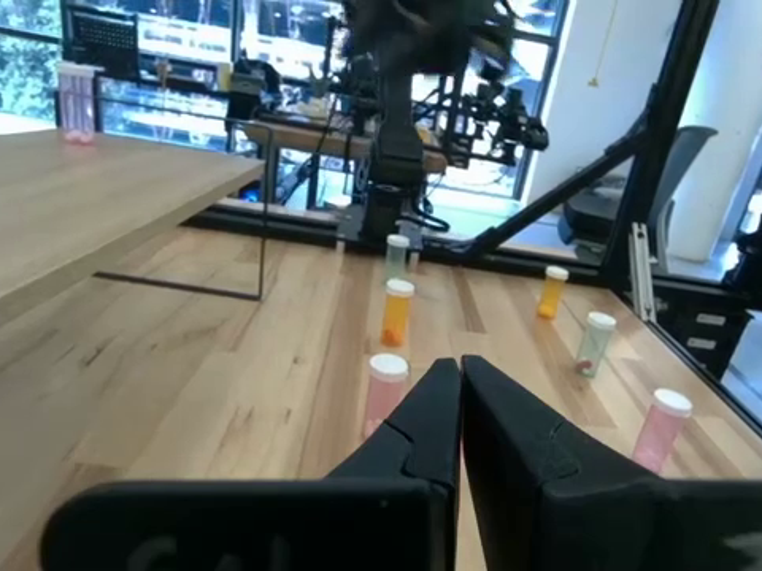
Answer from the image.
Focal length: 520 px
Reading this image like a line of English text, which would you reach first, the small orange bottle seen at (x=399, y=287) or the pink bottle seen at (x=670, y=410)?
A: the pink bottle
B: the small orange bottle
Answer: B: the small orange bottle
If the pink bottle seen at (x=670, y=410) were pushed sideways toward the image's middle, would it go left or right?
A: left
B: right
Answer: A: left
